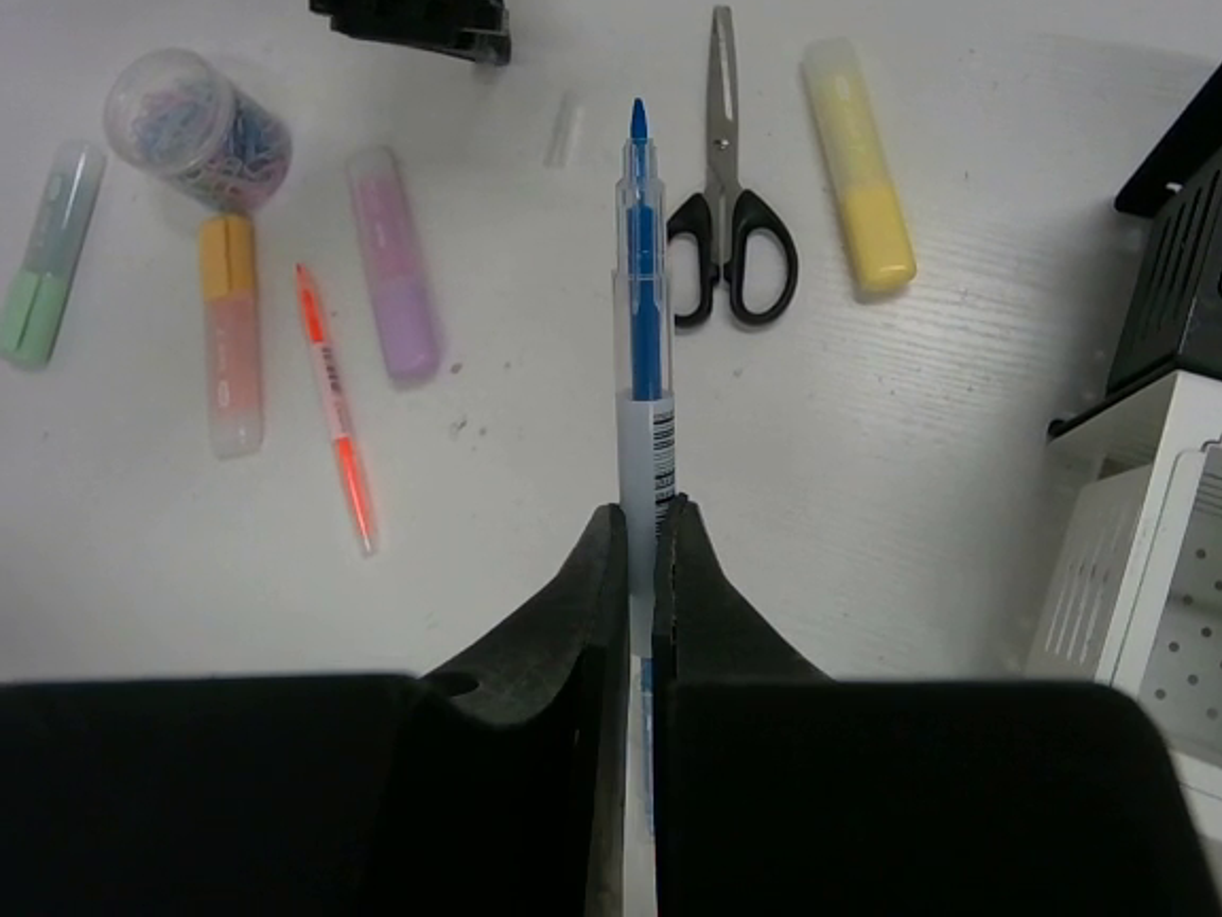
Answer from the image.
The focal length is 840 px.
Width of the yellow marker @ 860,175 please.
2.3 cm

The green marker @ 39,289 vs the blue pen @ 643,321, which is nearer the lens?
the blue pen

How far is the red pen @ 308,300 from me, looking through this camera?
39.7 cm

